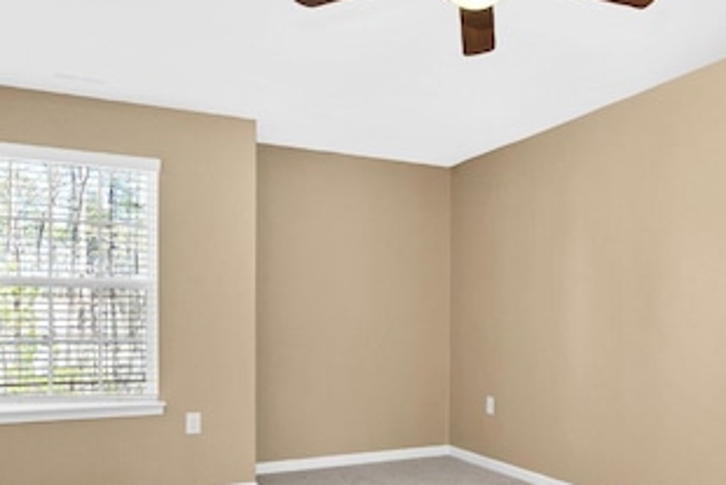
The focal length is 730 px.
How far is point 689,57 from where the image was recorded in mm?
3567

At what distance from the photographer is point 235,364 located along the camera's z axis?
4795 mm

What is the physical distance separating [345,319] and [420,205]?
1.14 metres

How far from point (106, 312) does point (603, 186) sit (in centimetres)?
308

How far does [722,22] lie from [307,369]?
3665 mm

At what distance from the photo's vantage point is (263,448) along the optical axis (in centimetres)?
540

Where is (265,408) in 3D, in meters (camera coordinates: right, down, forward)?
(-0.70, 1.24, 5.44)

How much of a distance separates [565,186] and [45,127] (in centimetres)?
311

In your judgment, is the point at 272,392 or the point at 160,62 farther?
the point at 272,392

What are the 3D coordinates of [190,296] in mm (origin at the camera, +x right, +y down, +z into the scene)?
(-1046, 357, 4722)

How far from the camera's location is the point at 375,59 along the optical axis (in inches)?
151

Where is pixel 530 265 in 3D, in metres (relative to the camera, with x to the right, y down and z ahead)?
(1.19, 0.17, 5.06)

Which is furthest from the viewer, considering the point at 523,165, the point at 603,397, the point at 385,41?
the point at 523,165

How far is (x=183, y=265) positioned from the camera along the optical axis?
15.5 ft

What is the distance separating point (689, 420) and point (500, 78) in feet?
6.81

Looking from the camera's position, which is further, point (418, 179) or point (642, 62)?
point (418, 179)

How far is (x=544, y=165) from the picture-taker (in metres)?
4.97

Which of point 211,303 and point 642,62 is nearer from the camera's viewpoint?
point 642,62

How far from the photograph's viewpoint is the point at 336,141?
553 centimetres

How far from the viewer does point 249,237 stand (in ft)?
16.1

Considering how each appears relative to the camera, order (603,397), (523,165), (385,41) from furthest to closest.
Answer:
1. (523,165)
2. (603,397)
3. (385,41)

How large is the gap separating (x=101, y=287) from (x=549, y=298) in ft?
9.17

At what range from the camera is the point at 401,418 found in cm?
582
